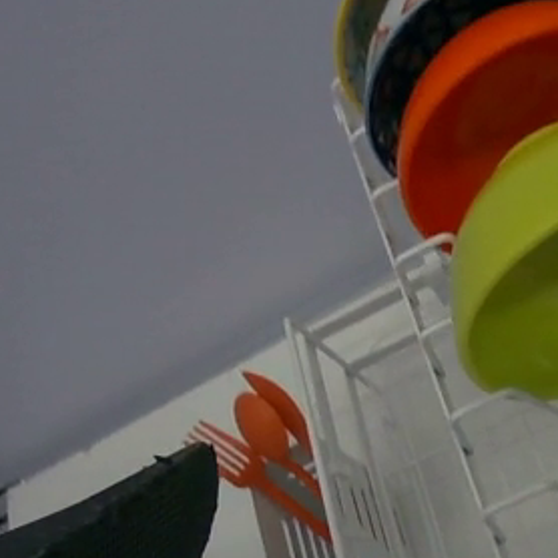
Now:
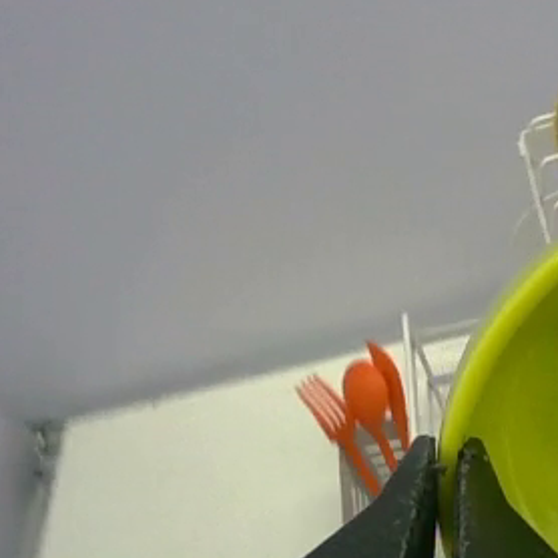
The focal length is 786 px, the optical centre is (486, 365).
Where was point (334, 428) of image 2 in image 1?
[239, 474]
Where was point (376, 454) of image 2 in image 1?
[294, 481]
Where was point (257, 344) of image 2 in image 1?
[171, 361]
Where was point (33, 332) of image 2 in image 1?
out of view
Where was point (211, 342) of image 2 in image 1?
[122, 373]
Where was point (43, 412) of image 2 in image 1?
out of view
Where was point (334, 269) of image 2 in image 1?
[216, 269]
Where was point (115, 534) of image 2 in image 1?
out of view
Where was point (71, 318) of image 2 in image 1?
out of view
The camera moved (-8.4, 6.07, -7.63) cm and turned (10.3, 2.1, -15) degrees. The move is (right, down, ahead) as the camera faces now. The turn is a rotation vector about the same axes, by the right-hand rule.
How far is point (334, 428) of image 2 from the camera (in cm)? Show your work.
In image 1: (239, 474)
Lens distortion: small
Without the rotation = (239, 474) rotated by (-10.3, -2.1, 15) degrees = (158, 548)
Parallax in x = 158 − 334 = -176 px
Pixels from centre = 158 − 486 = -328 px
Depth = (focal length × move right − pixels from centre × move ahead) / parallax = (786 × (-8.4) − (-328) × (-7.63)) / (-176) = (-6602.4 − 2502.64) / (-176) = -9105.04 / (-176) = 51.7 cm
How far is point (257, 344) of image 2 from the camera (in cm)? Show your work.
In image 1: (171, 361)
Lens distortion: small
Without the rotation = (171, 361) rotated by (-10.3, -2.1, 15) degrees = (129, 415)
Parallax in x = 129 − 257 = -128 px
Pixels from centre = 129 − 486 = -357 px
Depth = (focal length × move right − pixels from centre × move ahead) / parallax = (786 × (-8.4) − (-357) × (-7.63)) / (-128) = (-6602.4 − 2723.91) / (-128) = -9326.31 / (-128) = 72.9 cm
